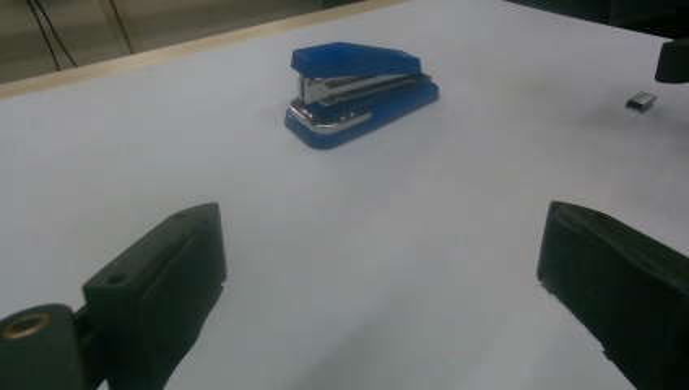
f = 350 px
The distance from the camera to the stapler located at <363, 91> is 11 in.
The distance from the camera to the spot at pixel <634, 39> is 17 in.
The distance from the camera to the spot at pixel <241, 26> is 60 in.
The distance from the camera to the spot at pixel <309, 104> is 10 in.
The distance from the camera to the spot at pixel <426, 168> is 10 in.
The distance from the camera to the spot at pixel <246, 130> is 11 in.
